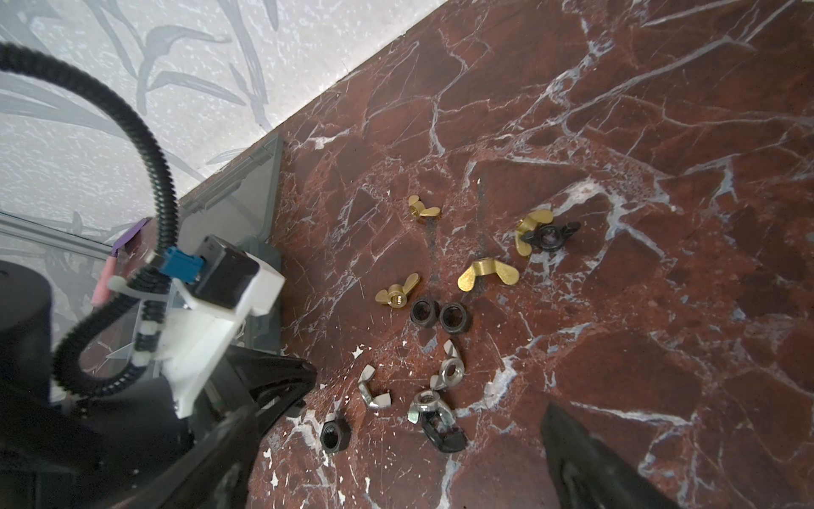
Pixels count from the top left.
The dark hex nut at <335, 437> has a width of 3.0 cm.
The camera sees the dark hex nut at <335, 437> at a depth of 25.9 cm.
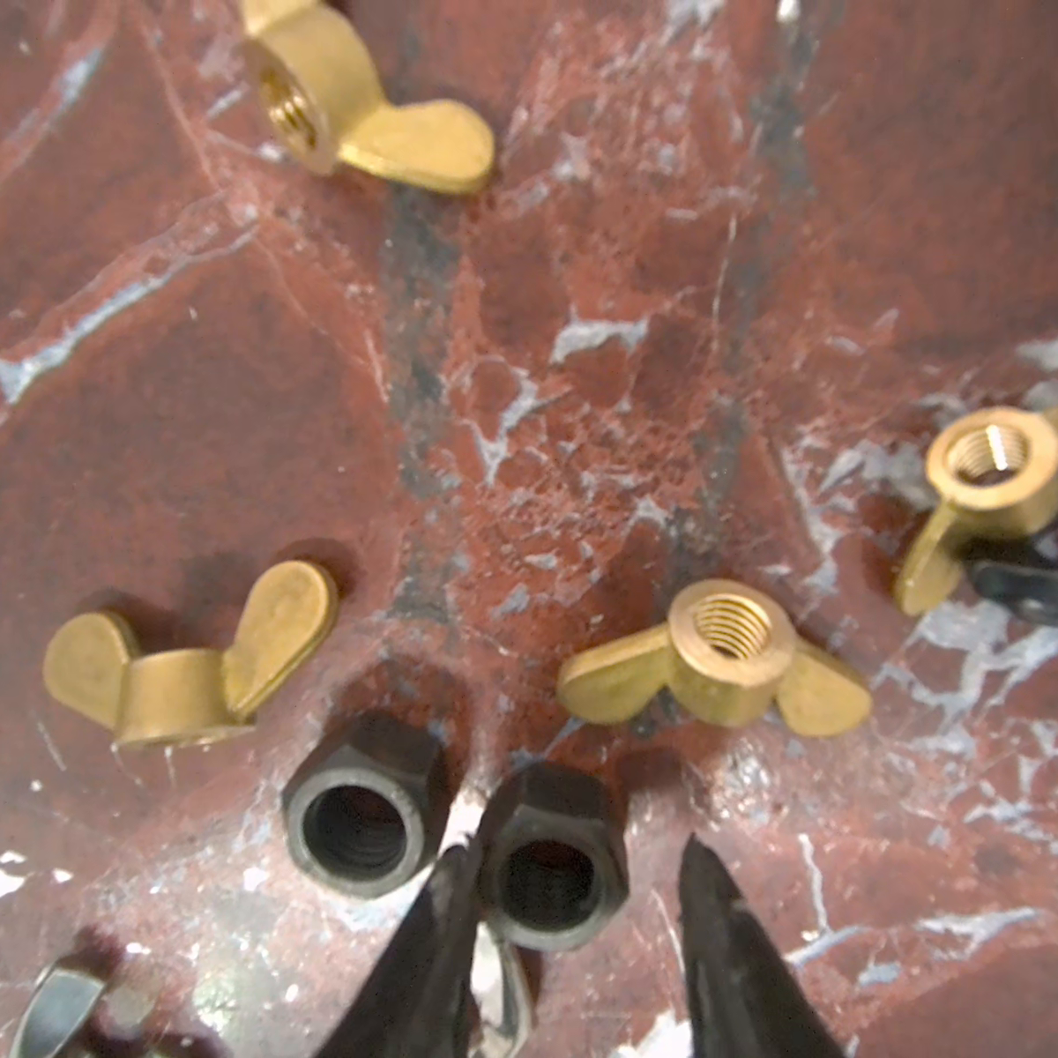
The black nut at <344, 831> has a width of 2.5 cm.
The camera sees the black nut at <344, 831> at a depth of 9.9 cm.
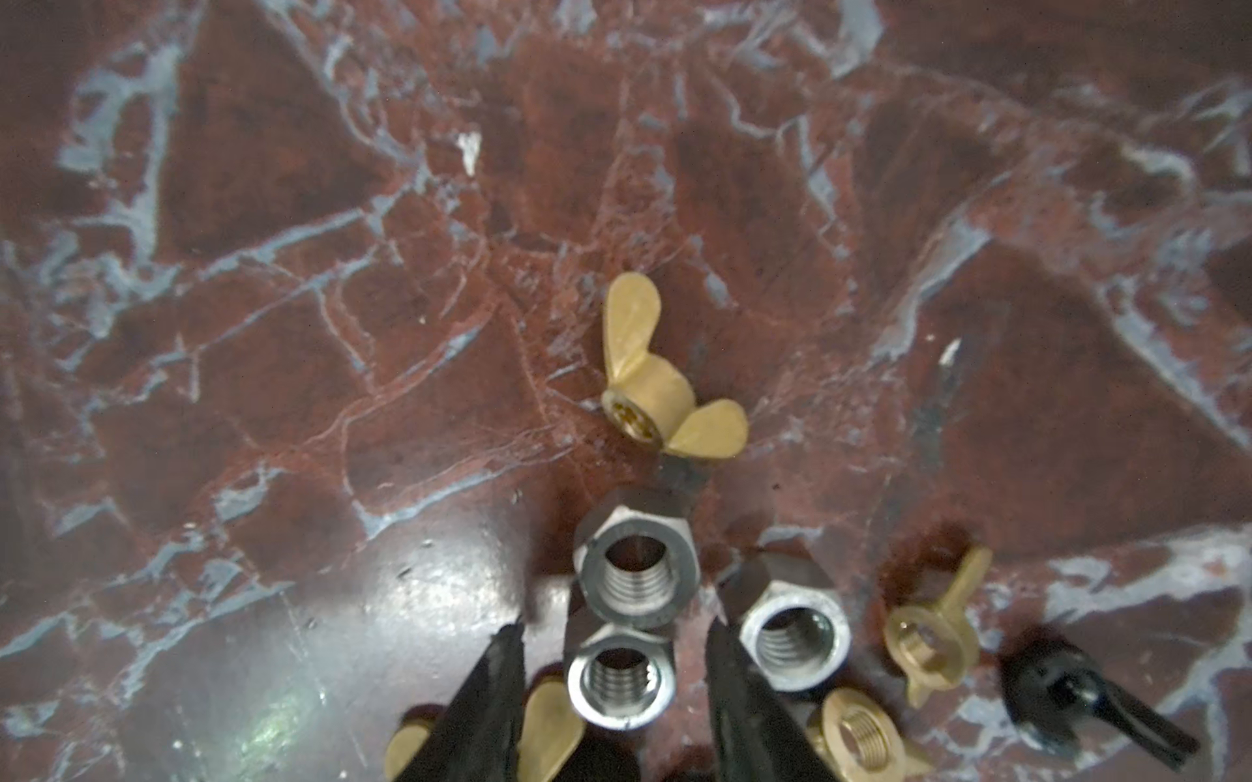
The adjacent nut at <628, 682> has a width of 2.5 cm.
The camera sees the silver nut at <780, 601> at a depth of 9.1 cm.
